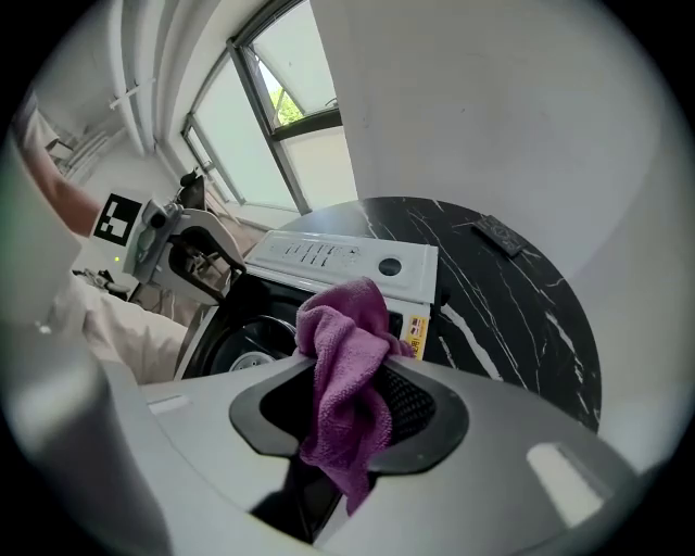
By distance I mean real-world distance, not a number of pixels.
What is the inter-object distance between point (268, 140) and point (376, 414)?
5.629ft

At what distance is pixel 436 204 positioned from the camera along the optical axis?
34.3cm

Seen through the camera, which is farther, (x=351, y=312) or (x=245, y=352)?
(x=245, y=352)

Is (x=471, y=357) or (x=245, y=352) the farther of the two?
(x=471, y=357)

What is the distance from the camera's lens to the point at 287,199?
1.689m

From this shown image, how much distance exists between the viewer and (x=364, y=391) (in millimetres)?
78

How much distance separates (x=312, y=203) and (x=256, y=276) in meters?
1.629

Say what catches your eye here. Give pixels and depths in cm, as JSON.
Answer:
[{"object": "flat dark remote", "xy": [497, 234], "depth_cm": 24.6}]

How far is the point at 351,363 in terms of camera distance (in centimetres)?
8.0

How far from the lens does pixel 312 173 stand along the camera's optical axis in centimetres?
127.7

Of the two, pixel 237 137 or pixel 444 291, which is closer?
pixel 444 291

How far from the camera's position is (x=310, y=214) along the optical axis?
42.1 cm

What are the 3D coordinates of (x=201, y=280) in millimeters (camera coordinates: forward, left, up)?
(146, 163, -6)

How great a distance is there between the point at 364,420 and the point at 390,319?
77mm

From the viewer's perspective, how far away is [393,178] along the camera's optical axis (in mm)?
591

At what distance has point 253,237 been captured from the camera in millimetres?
1858

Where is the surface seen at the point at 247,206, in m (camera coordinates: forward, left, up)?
(2.305, 1.642, 1.107)

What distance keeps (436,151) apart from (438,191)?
0.487 ft
